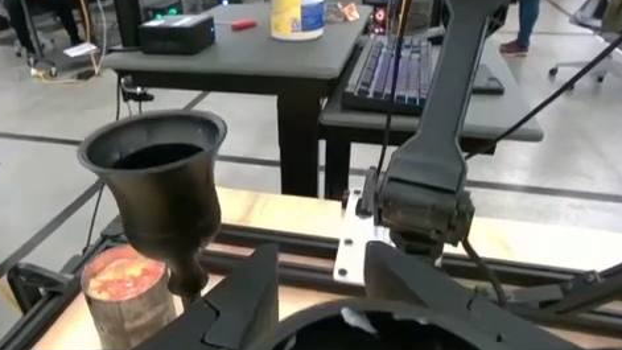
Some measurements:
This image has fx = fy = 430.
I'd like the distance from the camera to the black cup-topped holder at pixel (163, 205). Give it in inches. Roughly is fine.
3
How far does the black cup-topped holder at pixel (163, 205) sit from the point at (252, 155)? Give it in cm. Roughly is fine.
247
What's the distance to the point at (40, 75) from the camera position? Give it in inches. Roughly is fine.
150
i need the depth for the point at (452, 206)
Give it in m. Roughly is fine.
0.40
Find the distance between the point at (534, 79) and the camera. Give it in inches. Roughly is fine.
143
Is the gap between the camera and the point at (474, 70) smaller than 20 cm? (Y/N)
N
